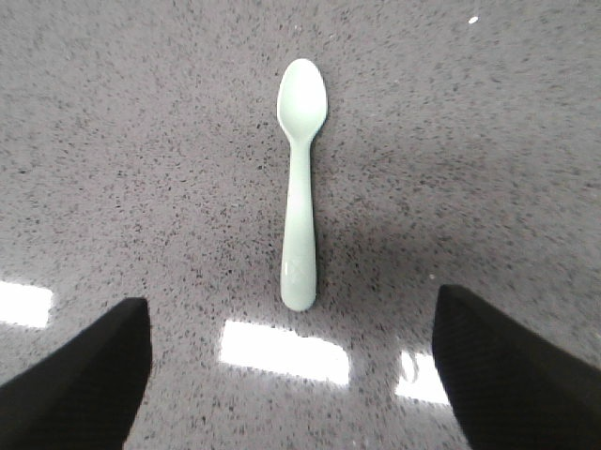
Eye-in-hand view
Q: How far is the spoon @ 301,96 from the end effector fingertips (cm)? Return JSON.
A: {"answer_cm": 20.5}
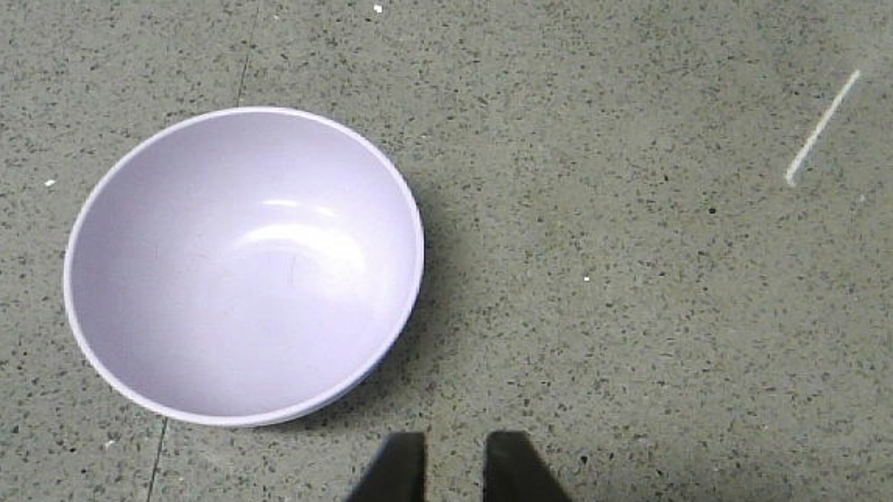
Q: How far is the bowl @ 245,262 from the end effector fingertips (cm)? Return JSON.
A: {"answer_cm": 24.2}
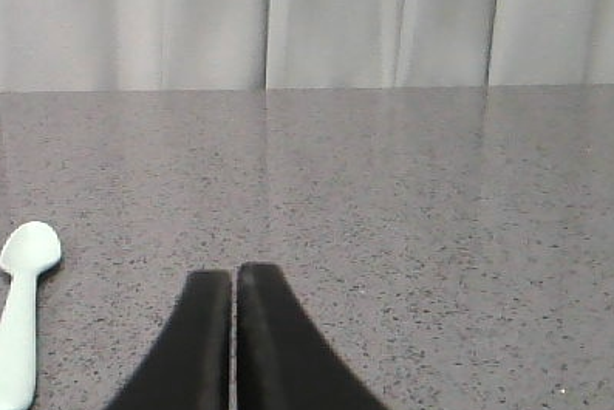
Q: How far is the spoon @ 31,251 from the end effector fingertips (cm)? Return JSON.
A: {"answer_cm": 31.7}
